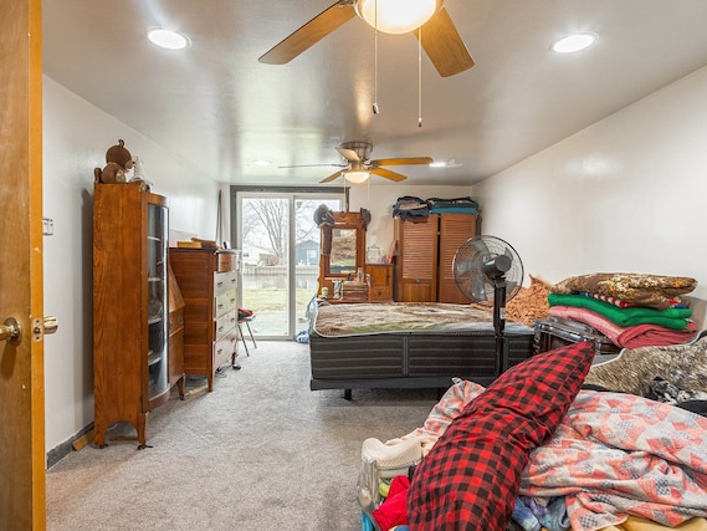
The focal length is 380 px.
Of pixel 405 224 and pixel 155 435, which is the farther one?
pixel 405 224

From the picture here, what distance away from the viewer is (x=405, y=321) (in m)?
3.11

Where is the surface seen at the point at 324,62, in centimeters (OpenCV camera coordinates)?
(-15, -104, 195)

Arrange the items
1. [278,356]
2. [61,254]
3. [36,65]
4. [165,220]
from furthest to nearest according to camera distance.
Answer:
[278,356]
[165,220]
[61,254]
[36,65]

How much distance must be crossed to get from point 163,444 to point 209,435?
0.28m

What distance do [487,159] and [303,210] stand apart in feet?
8.49

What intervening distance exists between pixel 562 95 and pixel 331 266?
3.40 metres

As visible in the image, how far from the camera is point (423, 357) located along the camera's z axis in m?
2.97

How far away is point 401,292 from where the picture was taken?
16.8 feet

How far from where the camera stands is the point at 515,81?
220 centimetres

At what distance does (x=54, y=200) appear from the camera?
2.17 m

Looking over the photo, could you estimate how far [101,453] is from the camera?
230 centimetres

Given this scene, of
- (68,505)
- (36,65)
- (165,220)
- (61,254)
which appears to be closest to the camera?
(36,65)

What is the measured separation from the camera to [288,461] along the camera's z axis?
222cm

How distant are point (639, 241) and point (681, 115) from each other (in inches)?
30.3

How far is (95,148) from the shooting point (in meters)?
2.54

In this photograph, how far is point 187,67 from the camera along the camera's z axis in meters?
1.98

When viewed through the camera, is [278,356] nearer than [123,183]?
No

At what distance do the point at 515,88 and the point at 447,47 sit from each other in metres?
1.15

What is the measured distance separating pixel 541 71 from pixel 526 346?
2.00 meters

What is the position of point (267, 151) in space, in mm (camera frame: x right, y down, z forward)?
(-817, -1085, 3583)

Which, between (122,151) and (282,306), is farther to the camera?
(282,306)

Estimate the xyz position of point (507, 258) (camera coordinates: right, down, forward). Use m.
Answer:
(1.02, -0.05, 2.57)
